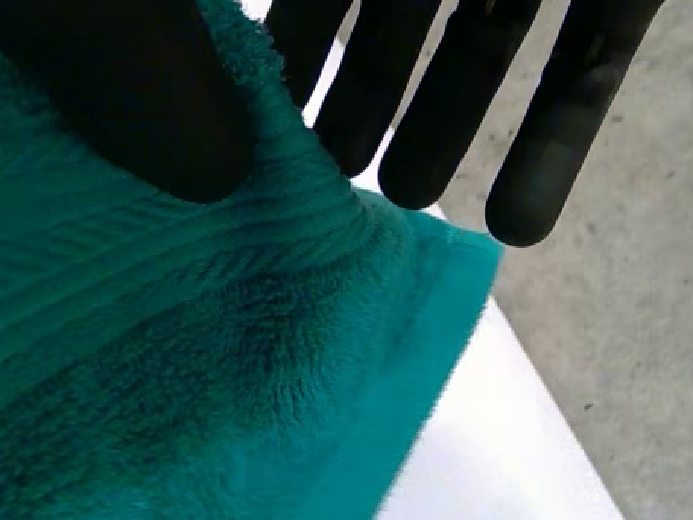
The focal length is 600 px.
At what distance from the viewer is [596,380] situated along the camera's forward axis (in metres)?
0.42

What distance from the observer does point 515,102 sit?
0.44 m

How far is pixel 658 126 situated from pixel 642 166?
0.093ft

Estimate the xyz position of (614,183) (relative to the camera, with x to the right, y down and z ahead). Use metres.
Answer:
(0.185, -0.053, 0.413)

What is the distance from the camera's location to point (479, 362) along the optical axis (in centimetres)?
34.3

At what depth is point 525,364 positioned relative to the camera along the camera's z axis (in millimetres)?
416

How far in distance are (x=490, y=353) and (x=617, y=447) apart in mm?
129

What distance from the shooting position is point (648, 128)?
0.40m

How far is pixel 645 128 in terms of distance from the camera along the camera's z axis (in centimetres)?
40.4

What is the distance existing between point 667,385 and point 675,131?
168 mm

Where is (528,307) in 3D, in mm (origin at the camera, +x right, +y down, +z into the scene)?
(132, 34, 439)

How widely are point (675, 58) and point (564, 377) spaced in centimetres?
23.1

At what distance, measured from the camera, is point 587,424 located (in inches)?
16.66

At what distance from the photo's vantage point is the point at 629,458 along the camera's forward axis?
16.25 inches

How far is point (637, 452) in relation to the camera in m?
0.41

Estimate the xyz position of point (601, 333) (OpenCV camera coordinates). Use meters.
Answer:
(0.176, 0.051, 0.419)
